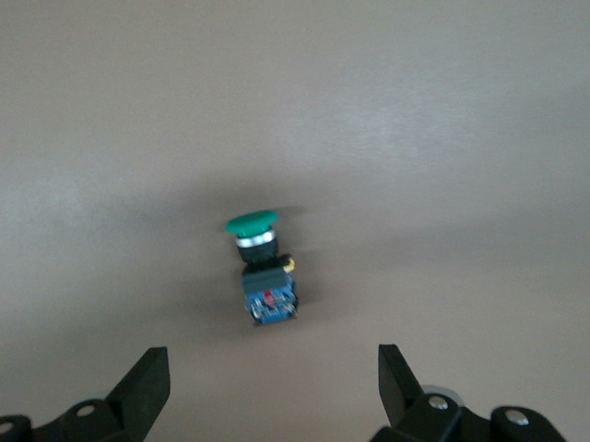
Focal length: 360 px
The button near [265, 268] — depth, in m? about 0.264 m
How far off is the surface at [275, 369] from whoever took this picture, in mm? about 301 mm
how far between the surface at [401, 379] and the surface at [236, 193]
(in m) about 0.193 m
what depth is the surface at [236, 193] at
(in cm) about 27.7 cm
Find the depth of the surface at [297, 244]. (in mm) about 283 mm
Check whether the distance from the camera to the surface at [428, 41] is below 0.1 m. no
